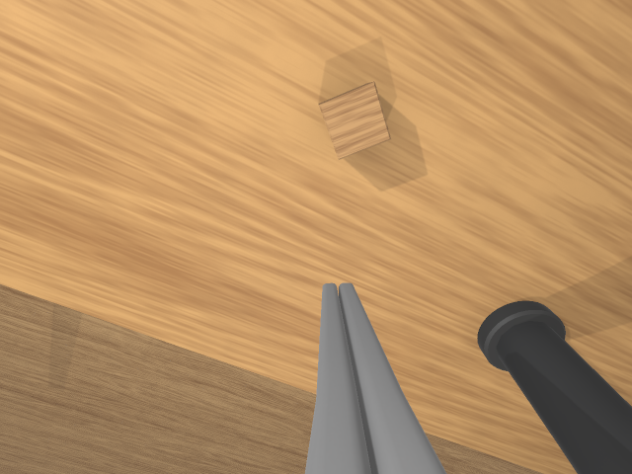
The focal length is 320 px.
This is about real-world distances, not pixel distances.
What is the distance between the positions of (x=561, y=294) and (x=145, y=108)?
1.530 ft

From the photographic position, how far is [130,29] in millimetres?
259

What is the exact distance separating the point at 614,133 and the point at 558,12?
0.121 m

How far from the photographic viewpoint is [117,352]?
5.243ft

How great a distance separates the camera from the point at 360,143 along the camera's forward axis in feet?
0.829

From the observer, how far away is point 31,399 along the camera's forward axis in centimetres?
172.9

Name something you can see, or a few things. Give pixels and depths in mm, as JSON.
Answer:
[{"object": "cube", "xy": [355, 120], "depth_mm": 246}]

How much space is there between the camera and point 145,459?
6.345 feet

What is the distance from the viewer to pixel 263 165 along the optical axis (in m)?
0.303

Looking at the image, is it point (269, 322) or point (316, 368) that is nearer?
point (269, 322)

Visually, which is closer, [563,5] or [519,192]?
[563,5]

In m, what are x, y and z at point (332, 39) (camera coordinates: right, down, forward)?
(0.013, -0.160, 0.263)

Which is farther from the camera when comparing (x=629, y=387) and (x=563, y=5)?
(x=629, y=387)

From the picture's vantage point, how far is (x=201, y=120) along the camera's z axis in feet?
0.943

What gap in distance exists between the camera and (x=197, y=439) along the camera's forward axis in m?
1.863

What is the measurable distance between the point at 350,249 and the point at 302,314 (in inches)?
3.85

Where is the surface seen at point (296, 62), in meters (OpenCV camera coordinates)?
(-0.016, -0.145, 0.269)

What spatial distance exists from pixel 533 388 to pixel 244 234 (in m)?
0.313
